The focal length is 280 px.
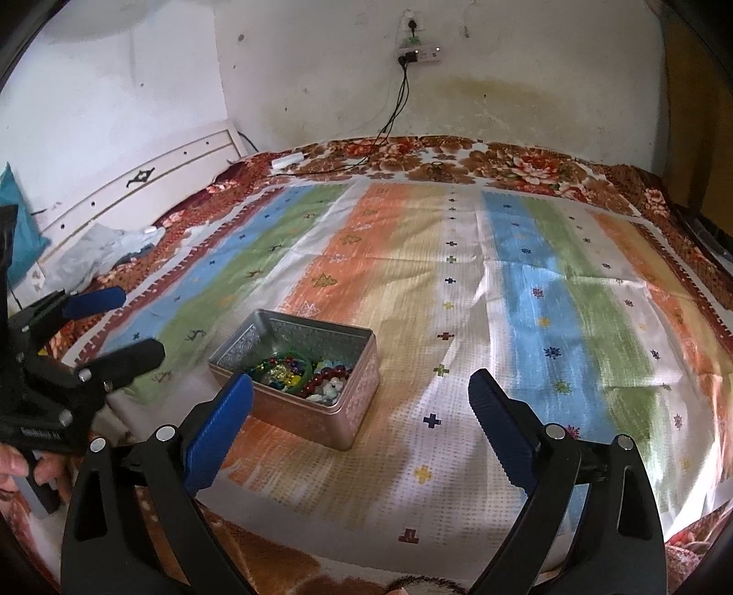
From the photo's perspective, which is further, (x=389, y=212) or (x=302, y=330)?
(x=389, y=212)

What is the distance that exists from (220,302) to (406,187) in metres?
0.58

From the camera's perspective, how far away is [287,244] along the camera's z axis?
541mm

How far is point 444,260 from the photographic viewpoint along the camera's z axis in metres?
0.45

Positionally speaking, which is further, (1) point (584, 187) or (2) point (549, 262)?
(1) point (584, 187)

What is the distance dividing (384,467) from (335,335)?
13.2 centimetres

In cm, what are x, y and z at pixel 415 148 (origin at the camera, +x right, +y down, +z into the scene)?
(19.3, -58.2, 96.4)

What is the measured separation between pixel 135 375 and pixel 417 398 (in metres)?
0.23

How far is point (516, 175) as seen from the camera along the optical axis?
787mm

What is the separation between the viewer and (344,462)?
21.0 centimetres

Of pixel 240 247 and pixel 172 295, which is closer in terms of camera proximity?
pixel 172 295

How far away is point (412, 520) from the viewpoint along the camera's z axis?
158 mm

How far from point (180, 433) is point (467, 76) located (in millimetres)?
1218

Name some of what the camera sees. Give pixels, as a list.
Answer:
- socket strip [419,54]

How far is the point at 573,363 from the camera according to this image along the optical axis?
260 millimetres

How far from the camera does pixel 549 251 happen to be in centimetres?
44.4

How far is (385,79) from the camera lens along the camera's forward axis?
866 millimetres

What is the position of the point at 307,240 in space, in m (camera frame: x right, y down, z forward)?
(-0.117, -0.121, 0.553)
